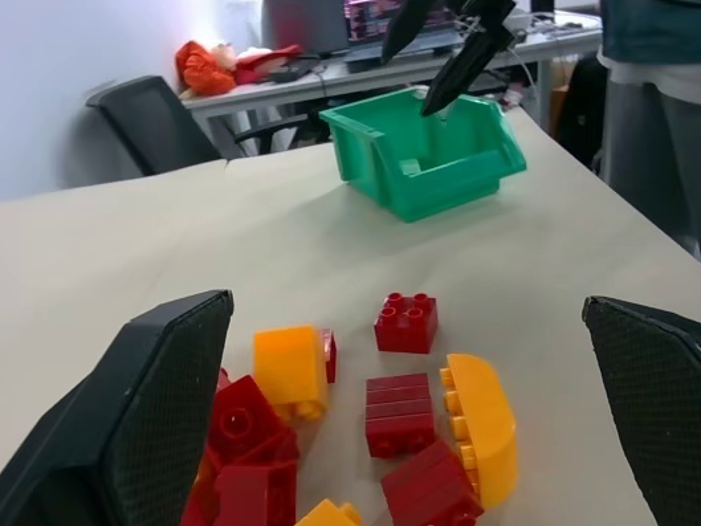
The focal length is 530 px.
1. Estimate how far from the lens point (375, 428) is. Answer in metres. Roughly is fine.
0.24
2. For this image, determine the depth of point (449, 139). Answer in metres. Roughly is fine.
0.56
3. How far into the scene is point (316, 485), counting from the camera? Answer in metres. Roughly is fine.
0.24
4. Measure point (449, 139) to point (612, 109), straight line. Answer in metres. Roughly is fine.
0.51
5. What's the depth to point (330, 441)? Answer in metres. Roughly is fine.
0.26
